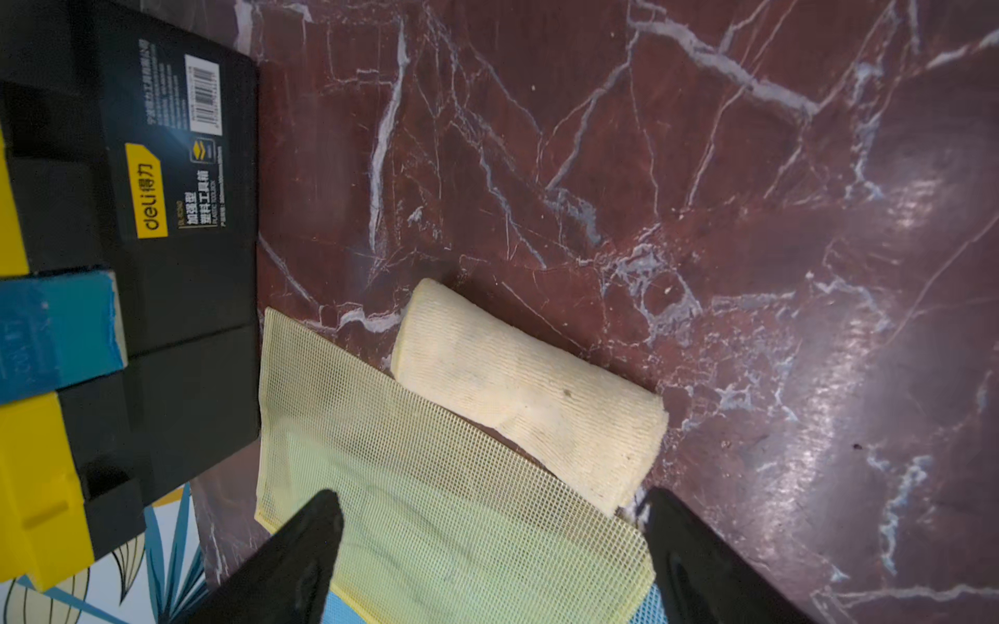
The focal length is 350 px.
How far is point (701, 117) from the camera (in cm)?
15.6
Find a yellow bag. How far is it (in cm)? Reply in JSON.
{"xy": [432, 485], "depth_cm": 27.8}
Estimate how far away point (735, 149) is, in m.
0.153
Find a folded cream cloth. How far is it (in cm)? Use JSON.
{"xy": [529, 389], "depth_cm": 19.3}
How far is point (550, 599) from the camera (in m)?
0.250
